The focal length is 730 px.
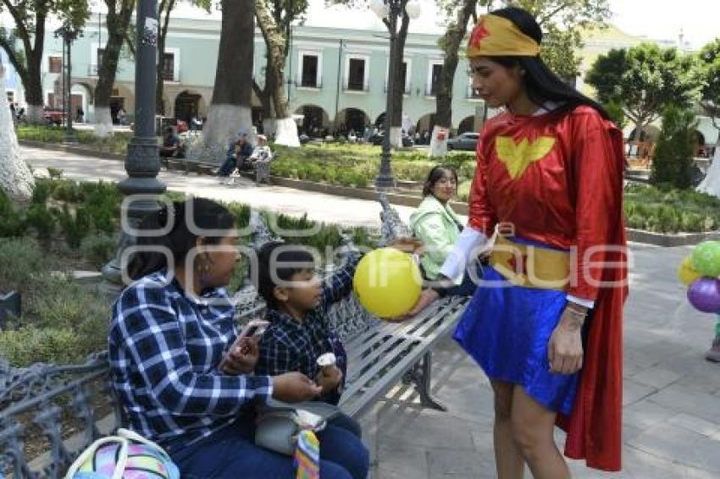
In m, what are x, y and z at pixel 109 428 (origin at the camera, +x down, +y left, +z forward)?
(0.66, 0.88, 2.56)

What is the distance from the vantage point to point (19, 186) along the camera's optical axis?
8609 millimetres

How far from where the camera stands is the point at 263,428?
224cm

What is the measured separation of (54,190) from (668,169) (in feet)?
51.5

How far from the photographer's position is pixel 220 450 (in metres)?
2.16

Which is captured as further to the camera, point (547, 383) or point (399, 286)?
point (399, 286)

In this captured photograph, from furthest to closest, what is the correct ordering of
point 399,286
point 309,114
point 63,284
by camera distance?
1. point 309,114
2. point 63,284
3. point 399,286

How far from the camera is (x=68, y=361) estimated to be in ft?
12.2

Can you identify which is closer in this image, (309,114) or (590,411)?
(590,411)

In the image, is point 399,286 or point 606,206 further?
point 399,286

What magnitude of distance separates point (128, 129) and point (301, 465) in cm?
4528

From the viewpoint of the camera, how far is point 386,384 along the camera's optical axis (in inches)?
131

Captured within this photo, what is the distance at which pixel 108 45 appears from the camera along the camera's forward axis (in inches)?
1115

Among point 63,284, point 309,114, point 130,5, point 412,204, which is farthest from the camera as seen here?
point 309,114

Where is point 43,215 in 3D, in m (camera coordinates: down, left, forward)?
(-0.21, 2.74, 6.34)

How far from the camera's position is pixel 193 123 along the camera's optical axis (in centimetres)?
4750

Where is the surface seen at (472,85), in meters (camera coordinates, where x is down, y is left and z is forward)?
(-0.56, -0.40, 2.63)

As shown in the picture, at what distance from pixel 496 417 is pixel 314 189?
1391 cm

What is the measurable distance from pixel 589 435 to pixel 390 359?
4.50 ft

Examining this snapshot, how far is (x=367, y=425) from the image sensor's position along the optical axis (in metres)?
3.88

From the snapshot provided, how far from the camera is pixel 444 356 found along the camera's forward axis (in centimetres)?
527

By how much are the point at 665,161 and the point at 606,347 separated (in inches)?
731

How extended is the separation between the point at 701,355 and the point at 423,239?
8.33 feet
